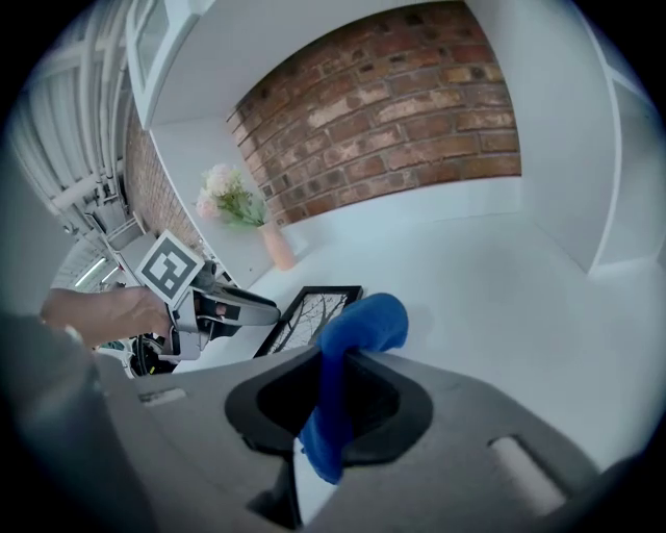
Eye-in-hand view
Need the farther of the blue cloth at column 363, row 323 and point column 413, row 165 from the camera.

point column 413, row 165

Need the farther of point column 337, row 285 and point column 417, row 279 from the camera.

point column 337, row 285

Need the farther of point column 336, row 246 and point column 464, row 221 from the camera.

point column 336, row 246

Need the farther of point column 435, row 347 and point column 375, row 212 from the camera.

point column 375, row 212

What distance is there between the blue cloth at column 363, row 323 and point column 336, row 246? Use millimetres. Number only.

319

Compute the norm of the vector from point column 417, row 279 to point column 464, row 221. Use millimetres. Number only.

216

